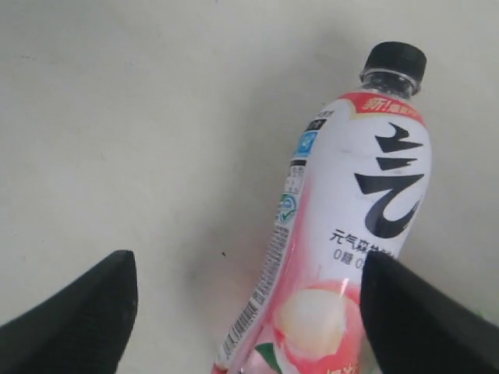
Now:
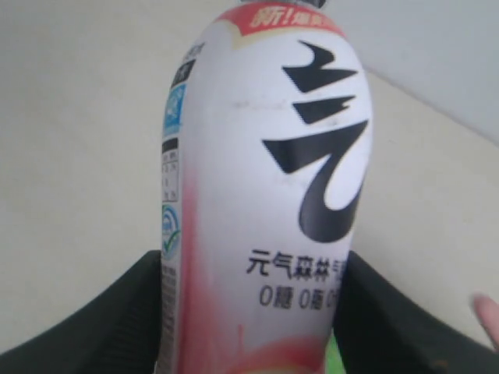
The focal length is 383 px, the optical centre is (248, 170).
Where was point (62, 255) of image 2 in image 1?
[89, 163]
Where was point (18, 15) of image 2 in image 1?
out of view
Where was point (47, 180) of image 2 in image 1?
[73, 54]
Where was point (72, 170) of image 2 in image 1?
[106, 41]
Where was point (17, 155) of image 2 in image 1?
[36, 18]
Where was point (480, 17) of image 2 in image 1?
out of view
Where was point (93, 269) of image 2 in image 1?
[128, 187]
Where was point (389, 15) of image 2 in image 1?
out of view
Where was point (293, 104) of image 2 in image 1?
moved
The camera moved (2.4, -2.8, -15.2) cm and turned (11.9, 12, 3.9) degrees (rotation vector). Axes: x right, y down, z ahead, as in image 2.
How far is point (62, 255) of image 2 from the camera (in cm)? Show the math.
Match in image 1: (89, 163)
Lens distortion: small
Corrected for the turn = (89, 163) rotated by (-11.9, -12, -3.9) degrees = (-18, 263)
Parallax in x = -18 - 62 = -80 px
Pixels from centre = -18 - 248 = -266 px
Depth = (focal length · move right - pixels from centre · move ahead) / parallax = (383 · 2.4 - (-266) · (-15.2)) / (-80) = (919.2 - 4043.2) / (-80) = -3124 / (-80) = 39.0 cm
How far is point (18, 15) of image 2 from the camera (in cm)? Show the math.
Match in image 1: out of view, so can't triangulate
Estimated depth ≈ 51.6 cm
